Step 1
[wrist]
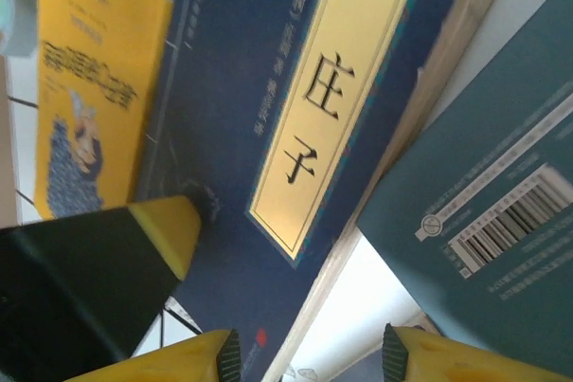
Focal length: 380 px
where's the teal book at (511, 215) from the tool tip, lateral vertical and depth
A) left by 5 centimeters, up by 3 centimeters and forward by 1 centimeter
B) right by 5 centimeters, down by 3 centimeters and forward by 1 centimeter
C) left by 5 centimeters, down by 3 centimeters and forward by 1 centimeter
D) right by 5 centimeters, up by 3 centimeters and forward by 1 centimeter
D
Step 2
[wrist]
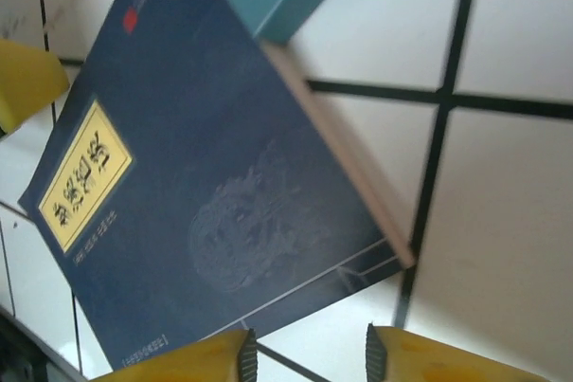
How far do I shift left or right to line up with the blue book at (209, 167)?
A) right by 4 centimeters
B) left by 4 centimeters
B
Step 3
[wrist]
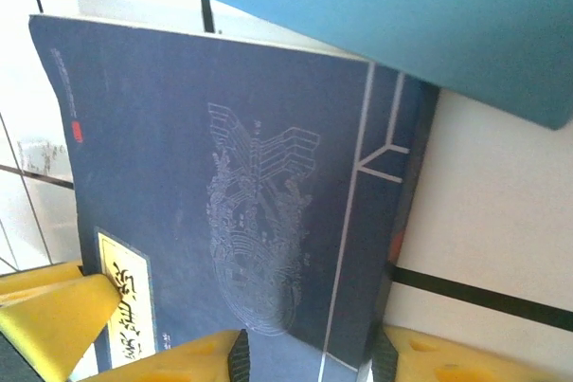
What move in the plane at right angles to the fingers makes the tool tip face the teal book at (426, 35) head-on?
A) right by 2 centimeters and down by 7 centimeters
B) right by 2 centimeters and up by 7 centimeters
B
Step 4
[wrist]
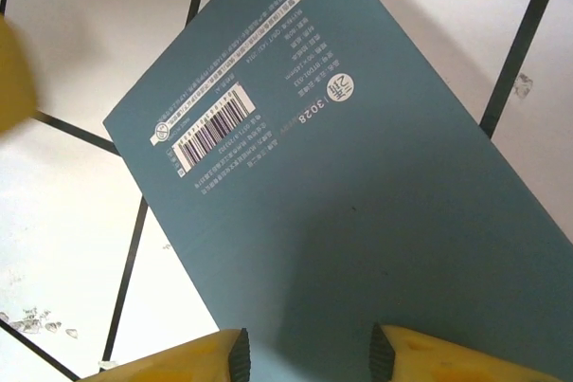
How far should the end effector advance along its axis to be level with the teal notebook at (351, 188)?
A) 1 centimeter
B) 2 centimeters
B
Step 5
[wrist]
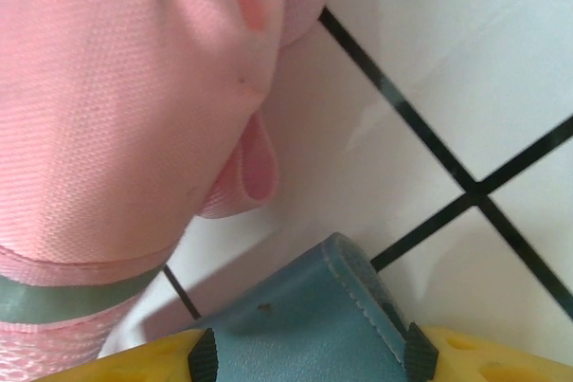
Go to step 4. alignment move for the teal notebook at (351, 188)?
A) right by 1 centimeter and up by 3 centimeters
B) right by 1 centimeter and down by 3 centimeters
A
